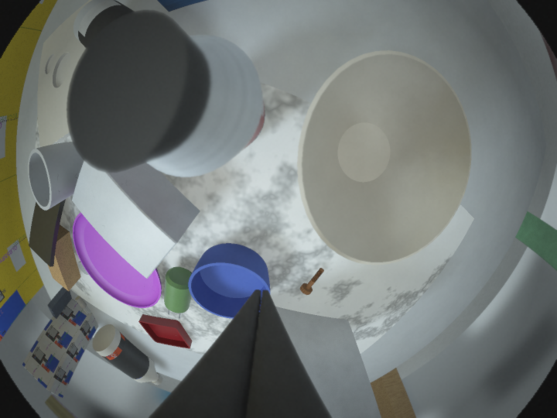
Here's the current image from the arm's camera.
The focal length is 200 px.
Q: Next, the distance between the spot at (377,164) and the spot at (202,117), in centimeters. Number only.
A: 14
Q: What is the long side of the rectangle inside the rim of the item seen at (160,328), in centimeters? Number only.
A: 6
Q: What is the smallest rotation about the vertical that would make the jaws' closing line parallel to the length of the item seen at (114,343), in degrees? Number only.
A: 77
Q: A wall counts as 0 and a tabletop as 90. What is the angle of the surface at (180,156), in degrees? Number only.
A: 28
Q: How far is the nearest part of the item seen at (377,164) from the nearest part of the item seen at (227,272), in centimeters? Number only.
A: 6
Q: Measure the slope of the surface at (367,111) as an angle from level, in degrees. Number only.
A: 56
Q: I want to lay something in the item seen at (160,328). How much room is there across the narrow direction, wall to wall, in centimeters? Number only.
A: 5
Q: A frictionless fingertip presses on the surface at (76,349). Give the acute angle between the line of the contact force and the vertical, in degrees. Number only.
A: 90
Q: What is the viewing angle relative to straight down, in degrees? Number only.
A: 23
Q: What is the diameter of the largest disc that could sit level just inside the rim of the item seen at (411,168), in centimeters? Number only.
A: 12
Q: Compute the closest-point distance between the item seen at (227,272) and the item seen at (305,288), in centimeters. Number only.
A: 3
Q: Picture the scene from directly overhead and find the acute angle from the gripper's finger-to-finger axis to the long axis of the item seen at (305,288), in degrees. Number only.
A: 62
